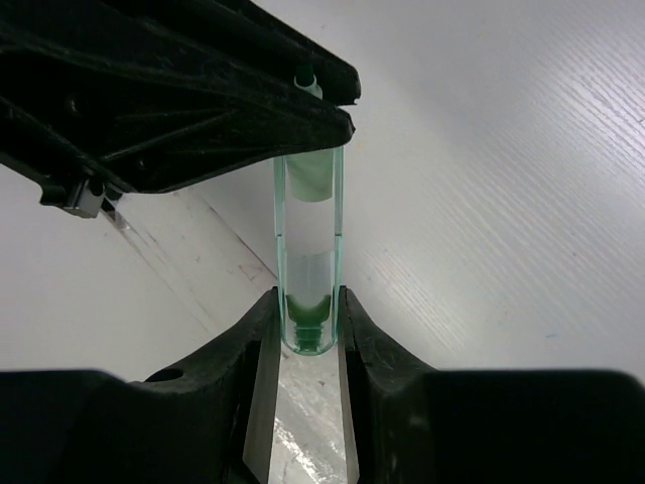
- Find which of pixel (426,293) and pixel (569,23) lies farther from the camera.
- pixel (426,293)
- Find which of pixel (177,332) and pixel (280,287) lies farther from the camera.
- pixel (177,332)
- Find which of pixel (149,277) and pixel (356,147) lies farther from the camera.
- pixel (149,277)
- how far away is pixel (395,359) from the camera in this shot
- 8.2 cm
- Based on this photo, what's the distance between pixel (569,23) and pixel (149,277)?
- 43.6 cm
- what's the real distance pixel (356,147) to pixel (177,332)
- 28.0 cm
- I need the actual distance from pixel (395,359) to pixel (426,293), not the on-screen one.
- 26.1 cm
